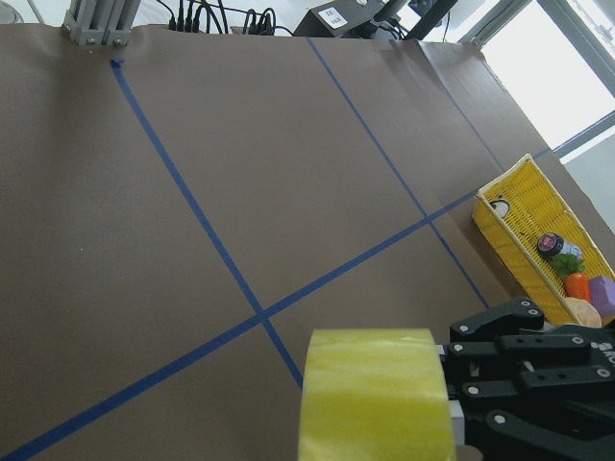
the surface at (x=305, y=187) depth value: 62.5 centimeters
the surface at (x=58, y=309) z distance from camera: 37.7 centimeters
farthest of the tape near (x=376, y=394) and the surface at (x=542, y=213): the surface at (x=542, y=213)
